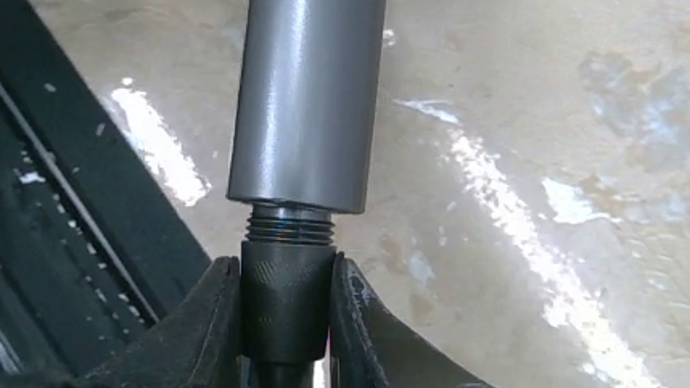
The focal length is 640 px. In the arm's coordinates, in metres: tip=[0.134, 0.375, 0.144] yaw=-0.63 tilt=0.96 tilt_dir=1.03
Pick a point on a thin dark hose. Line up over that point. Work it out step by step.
Thin dark hose: pixel (282, 387)
Where the gripper would land: (286, 272)
Gap right in the picture ~ 0.001 m
Gap up in the picture ~ -0.024 m
Picture right, in the arm's axes = (cos(yaw), sin(yaw)) = (cos(-0.63), sin(-0.63)) = (0.808, -0.589)
Picture up, in the arm's axes = (-sin(yaw), cos(yaw)) = (0.589, 0.808)
Move = gap right * picture right + gap up * picture up = 0.001 * (0.808, -0.589) + (-0.024) * (0.589, 0.808) = (-0.013, -0.020) m
New position = tip + move = (0.134, 0.375) + (-0.013, -0.020) = (0.121, 0.355) m
Distance to move = sqrt((-0.013)**2 + (-0.020)**2) = 0.024 m
Lined up already (within 0.02 m)? 0.024 >= 0.02, so no
